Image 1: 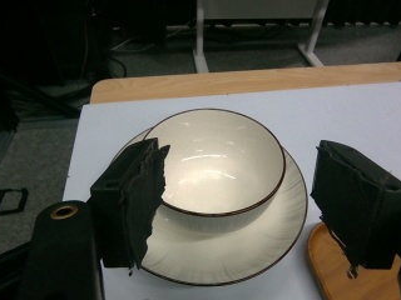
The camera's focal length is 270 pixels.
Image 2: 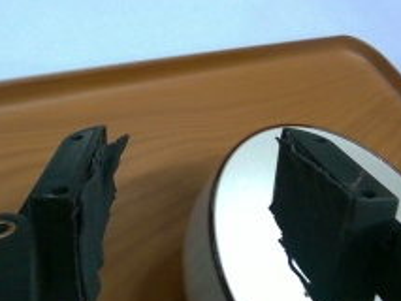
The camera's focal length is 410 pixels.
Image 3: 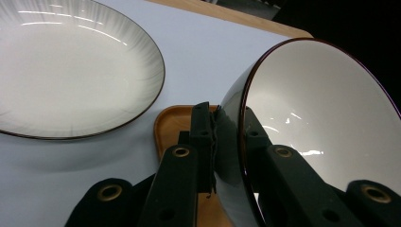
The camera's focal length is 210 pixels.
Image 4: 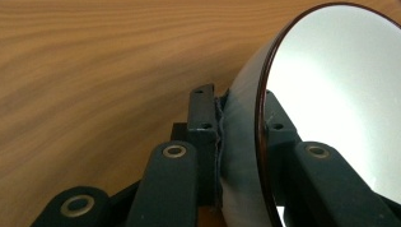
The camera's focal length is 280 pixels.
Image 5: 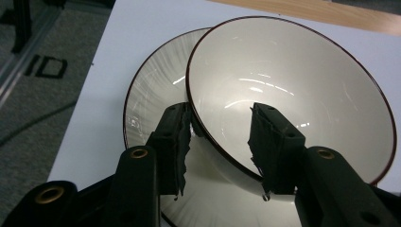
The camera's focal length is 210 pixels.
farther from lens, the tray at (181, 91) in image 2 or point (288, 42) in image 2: point (288, 42) in image 2
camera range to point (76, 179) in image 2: 3.1 in
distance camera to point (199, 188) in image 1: 10.6 in
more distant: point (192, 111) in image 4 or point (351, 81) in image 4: point (351, 81) in image 4
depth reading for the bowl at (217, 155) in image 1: 11.4 in
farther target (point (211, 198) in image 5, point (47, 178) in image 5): point (47, 178) in image 5
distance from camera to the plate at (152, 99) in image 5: 6.1 in
